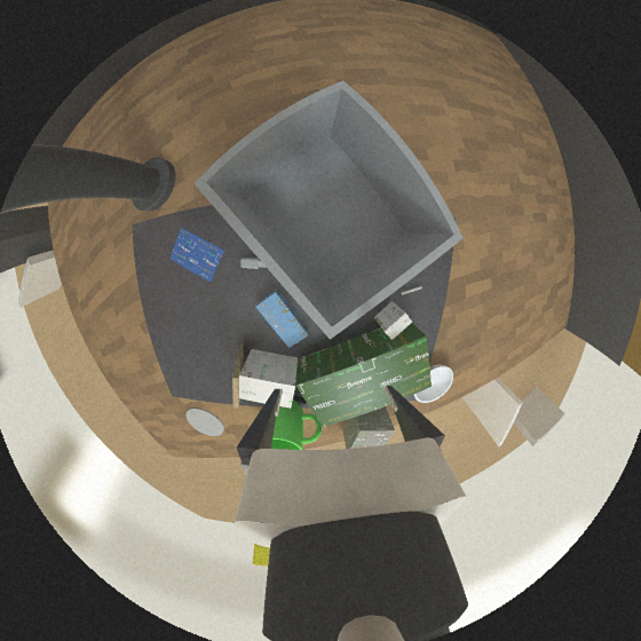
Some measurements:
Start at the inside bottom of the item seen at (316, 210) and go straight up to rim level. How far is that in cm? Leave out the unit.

11.5

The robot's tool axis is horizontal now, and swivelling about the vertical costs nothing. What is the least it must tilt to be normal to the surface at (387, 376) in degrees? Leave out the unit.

90

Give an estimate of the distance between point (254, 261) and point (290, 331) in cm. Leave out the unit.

11.1

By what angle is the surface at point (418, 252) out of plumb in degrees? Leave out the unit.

0

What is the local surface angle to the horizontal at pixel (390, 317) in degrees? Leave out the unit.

89

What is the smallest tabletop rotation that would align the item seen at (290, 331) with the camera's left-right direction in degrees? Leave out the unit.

57

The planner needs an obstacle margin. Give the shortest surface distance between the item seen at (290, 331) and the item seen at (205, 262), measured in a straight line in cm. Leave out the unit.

8.2

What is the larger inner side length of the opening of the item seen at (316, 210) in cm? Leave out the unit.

17.2

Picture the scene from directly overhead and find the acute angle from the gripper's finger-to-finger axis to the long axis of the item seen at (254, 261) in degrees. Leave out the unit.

8

